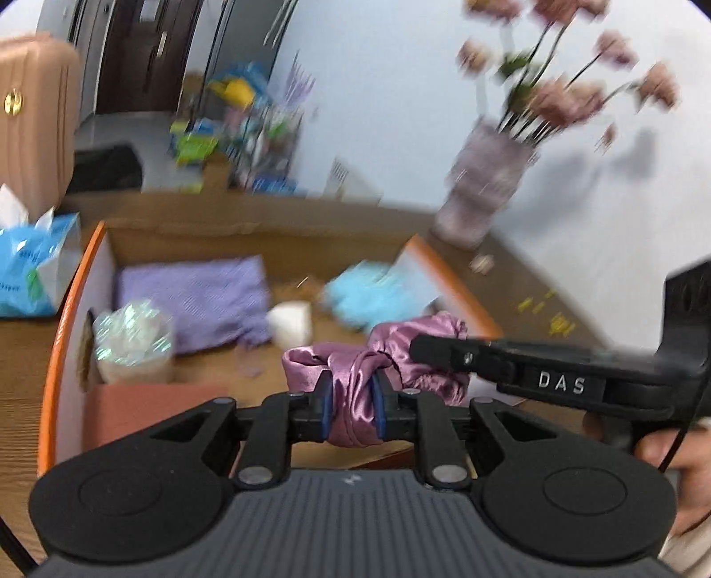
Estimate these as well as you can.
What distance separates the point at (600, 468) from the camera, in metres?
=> Maybe 0.049 metres.
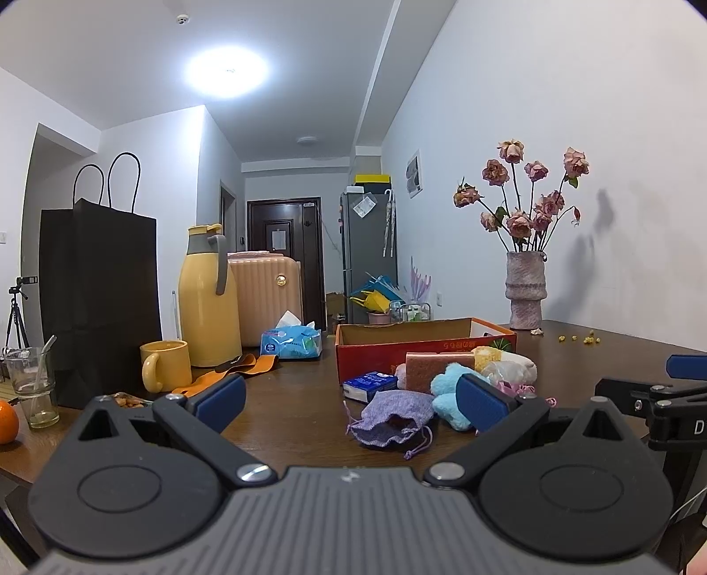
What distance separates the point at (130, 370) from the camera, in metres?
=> Maybe 0.460 metres.
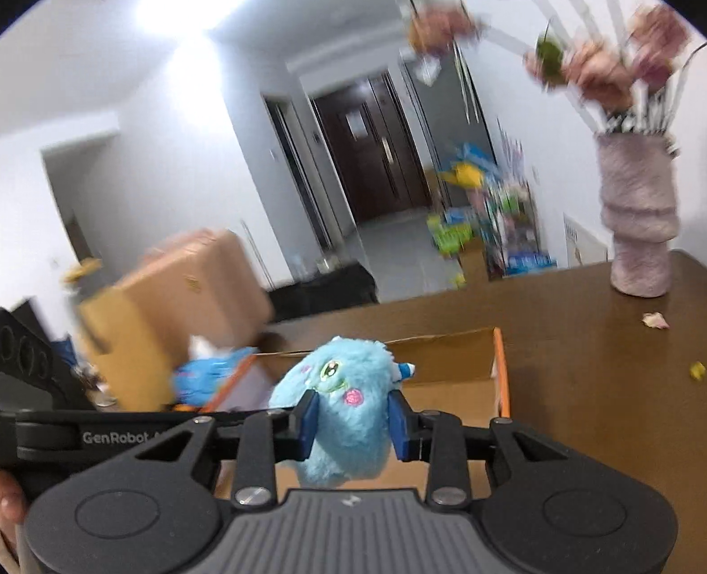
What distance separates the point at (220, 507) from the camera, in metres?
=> Maybe 0.049 metres.
